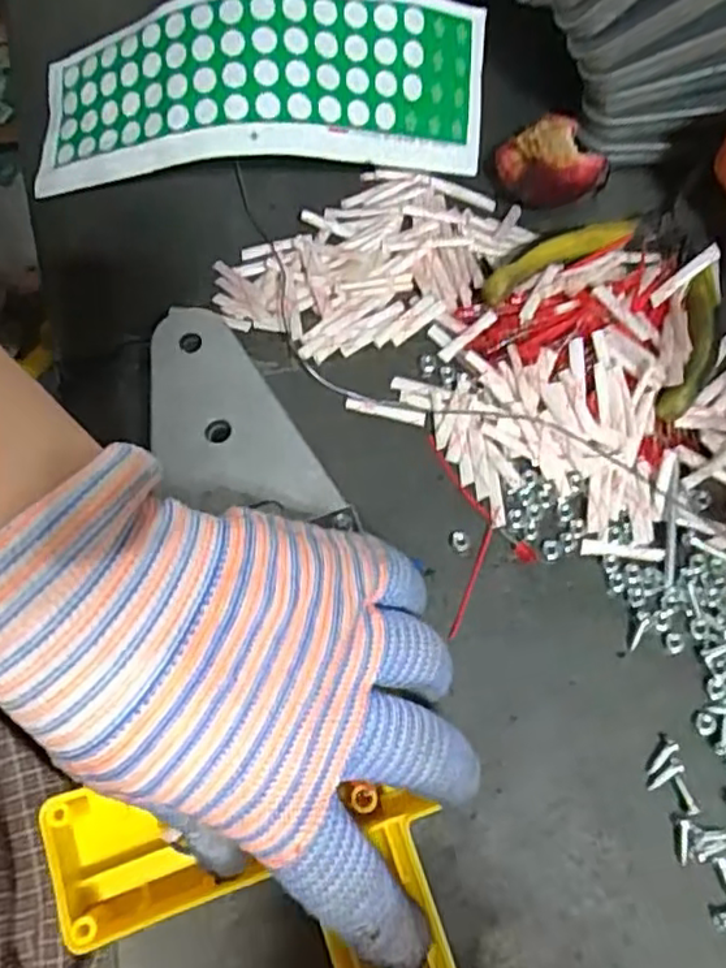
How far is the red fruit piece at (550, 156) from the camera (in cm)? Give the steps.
Opposite edges: (495, 177), (578, 125)
True size ≈ 4.5 cm
Apparent size = √((578 − 495)² + (177 − 125)²) = 98 px
Focal length ≈ 750 px
Depth = focal length × true size ÷ apparent size = 750 × 4.5 ÷ 98 = 34.4 cm
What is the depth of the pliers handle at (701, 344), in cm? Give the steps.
Opposite edges: (715, 264), (672, 424)
True size ≈ 6.8 cm
Apparent size = √((715 − 672)² + (424 − 264)²) = 166 px
Depth = focal length × true size ÷ apparent size = 750 × 6.8 ÷ 166 = 30.7 cm
